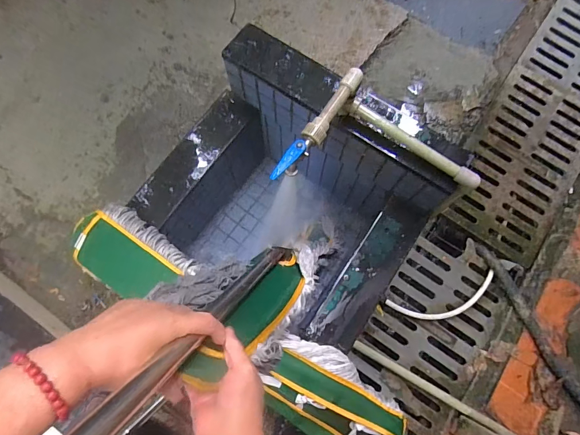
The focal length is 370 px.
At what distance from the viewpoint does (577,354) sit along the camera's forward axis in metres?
1.173

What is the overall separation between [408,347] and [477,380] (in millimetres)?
223

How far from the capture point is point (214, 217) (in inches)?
46.41

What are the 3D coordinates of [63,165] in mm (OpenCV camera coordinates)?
(-754, -173, 1226)

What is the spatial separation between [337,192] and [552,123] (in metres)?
0.859

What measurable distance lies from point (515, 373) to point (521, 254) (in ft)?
1.249

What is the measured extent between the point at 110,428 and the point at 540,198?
1.444 meters

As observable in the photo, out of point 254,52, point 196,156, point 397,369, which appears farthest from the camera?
point 397,369

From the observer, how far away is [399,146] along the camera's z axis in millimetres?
780

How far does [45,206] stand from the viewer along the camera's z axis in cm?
119.9

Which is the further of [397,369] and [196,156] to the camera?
[397,369]

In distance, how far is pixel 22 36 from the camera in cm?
135.9

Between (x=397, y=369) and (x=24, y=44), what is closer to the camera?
(x=397, y=369)

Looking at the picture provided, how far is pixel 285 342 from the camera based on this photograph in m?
0.778

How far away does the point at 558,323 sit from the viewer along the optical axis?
1151 mm

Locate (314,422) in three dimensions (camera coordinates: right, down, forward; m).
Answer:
(0.051, 0.430, 0.772)

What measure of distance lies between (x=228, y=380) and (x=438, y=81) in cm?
131.1

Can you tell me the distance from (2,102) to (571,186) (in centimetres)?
200.9

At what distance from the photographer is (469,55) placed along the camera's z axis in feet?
4.541

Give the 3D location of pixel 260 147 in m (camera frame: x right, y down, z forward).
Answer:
(-0.092, -0.217, 1.148)

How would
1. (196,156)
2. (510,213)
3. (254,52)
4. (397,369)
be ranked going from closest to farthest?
(254,52) < (196,156) < (397,369) < (510,213)

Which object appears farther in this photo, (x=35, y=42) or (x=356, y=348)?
(x=35, y=42)

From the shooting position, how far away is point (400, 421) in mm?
807
